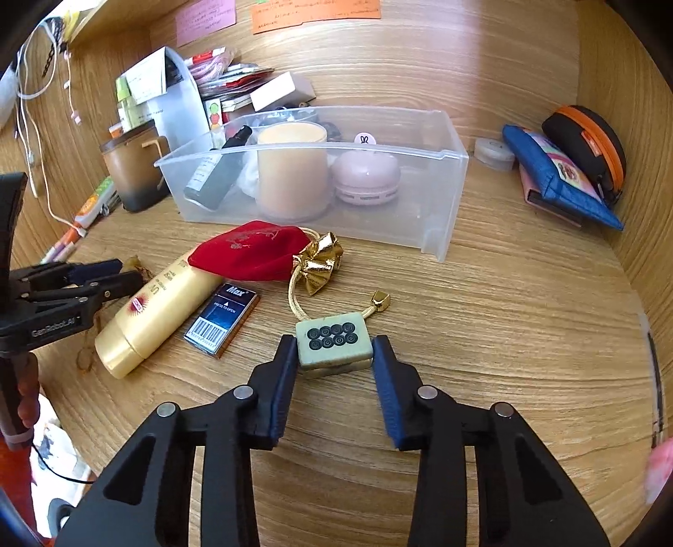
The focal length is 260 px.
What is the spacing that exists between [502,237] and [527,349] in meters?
0.110

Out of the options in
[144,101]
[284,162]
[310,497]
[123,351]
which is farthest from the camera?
[144,101]

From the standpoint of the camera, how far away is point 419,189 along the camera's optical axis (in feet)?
0.469

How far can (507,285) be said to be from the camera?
152 mm

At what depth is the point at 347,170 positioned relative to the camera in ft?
0.490

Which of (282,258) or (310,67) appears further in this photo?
(310,67)

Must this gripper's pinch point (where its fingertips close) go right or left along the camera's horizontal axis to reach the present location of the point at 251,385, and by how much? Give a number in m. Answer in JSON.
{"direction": "left", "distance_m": 0.029}

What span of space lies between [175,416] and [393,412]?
0.219ft

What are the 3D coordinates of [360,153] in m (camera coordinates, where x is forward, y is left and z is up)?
(0.137, -0.016, 0.073)

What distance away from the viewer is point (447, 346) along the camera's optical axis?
12.7cm

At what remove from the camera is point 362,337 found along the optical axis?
118 mm

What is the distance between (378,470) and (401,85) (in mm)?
435

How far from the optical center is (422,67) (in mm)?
267

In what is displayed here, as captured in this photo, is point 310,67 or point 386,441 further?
point 310,67

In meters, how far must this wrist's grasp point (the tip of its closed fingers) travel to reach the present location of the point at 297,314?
0.031

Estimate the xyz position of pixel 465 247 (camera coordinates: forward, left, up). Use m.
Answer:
(0.182, -0.103, 0.025)

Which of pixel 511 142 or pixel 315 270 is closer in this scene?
pixel 315 270

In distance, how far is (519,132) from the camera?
9.45 inches

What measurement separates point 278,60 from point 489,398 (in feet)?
1.630

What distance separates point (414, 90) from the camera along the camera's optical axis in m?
0.299

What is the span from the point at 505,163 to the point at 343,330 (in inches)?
13.42

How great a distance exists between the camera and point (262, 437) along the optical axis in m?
0.061

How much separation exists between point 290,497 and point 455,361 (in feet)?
0.342

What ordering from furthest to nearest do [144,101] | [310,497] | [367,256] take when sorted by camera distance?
[144,101]
[367,256]
[310,497]

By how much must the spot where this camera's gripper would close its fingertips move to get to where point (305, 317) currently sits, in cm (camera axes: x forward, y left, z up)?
(1.4, 1.6, 1.6)

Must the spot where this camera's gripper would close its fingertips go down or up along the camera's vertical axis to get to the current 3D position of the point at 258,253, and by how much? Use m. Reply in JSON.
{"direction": "up", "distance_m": 0.052}

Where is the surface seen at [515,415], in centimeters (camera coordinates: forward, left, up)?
(5.8, -5.7, -4.2)
